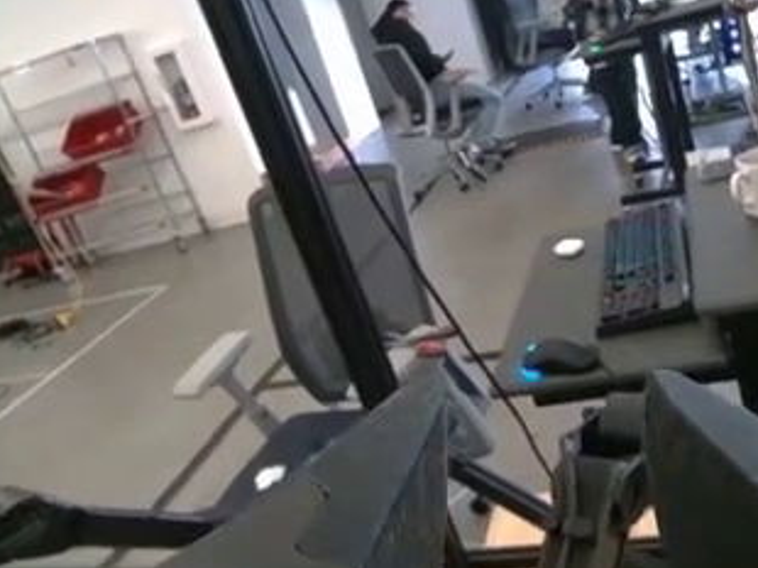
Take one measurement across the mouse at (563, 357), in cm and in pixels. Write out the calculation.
True size: about 11.8 cm
Edges: (524, 357), (597, 357)
Apparent size = 597 - 524 = 73 px
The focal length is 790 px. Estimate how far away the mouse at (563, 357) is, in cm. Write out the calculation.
Distance from the camera = focal length * true size / apparent size = 790 * 11.8 / 73 = 127.7 cm
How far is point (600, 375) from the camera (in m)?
1.162
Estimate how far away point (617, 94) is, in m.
4.462
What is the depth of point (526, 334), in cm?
132.5
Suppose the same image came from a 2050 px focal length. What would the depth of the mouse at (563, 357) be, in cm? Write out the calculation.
Distance from the camera = focal length * true size / apparent size = 2050 * 11.8 / 73 = 331.4 cm
